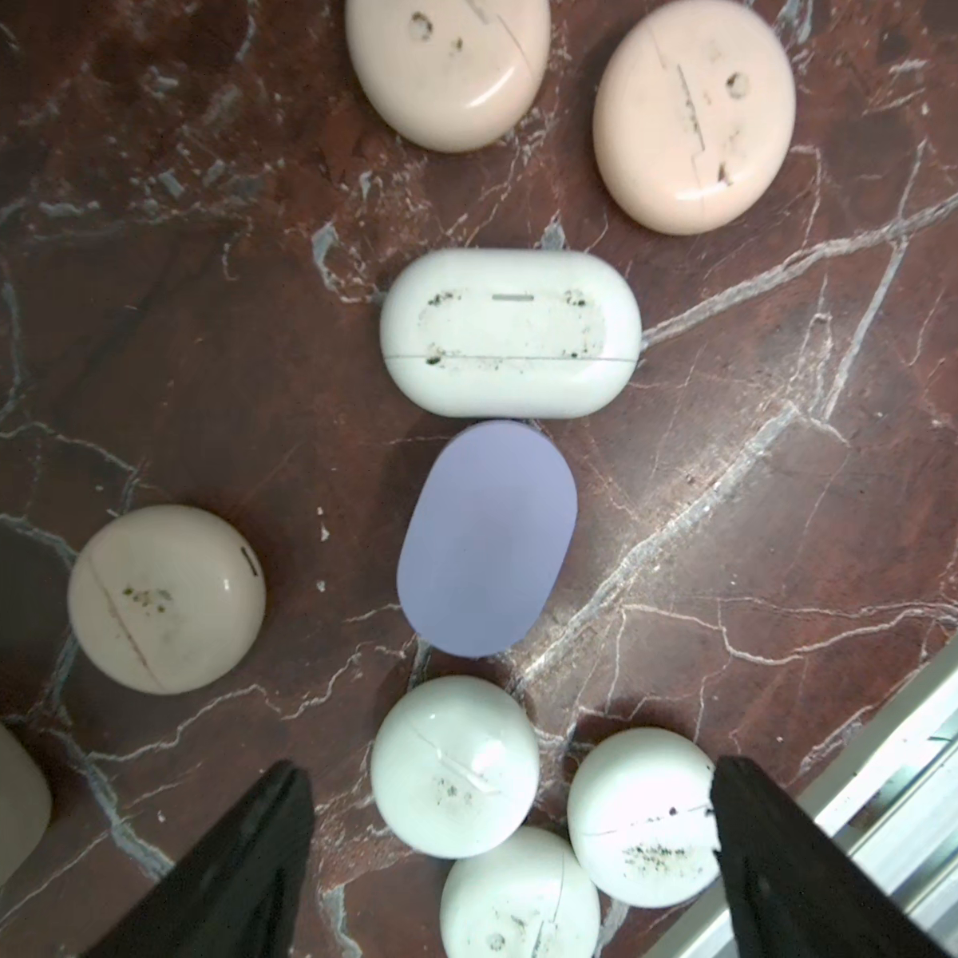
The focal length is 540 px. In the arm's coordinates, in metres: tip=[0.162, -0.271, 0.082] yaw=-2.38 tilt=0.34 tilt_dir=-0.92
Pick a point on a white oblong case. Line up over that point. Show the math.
White oblong case: at (510, 332)
Where the gripper would land: (504, 655)
Gap right in the image ≈ 0.002 m
Gap up in the image ≈ 0.079 m
Image right, in the arm's axes = (cos(yaw), sin(yaw)) = (cos(-2.38), sin(-2.38)) = (-0.724, -0.690)
Image up, in the arm's axes = (-sin(yaw), cos(yaw)) = (0.690, -0.724)
Move = gap right × image right + gap up × image up = 0.002 × (-0.724, -0.690) + 0.079 × (0.690, -0.724) = (0.053, -0.059) m
New position = tip + move = (0.162, -0.271) + (0.053, -0.059) = (0.215, -0.330) m
Length of the move = √(0.053² + (-0.059)²) = 0.079 m
Already lined up (within 0.02 m)? 0.079 ≥ 0.02, so no
